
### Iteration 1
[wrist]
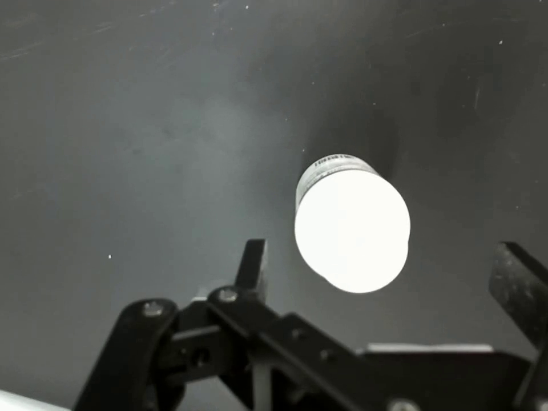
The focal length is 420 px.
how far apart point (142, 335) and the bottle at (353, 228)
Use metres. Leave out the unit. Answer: 0.109
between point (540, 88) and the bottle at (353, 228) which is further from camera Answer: point (540, 88)

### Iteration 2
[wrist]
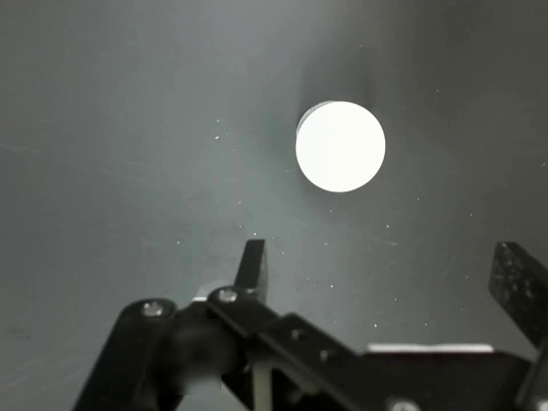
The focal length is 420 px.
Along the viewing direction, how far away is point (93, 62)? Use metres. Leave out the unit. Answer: 0.329
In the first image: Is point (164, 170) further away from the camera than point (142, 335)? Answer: Yep
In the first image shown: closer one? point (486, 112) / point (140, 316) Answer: point (140, 316)
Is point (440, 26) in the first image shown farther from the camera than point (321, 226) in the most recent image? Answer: Nope
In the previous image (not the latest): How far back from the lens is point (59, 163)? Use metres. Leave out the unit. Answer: 0.272
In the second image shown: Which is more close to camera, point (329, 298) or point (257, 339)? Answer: point (257, 339)
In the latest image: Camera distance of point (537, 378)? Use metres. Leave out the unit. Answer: 0.074
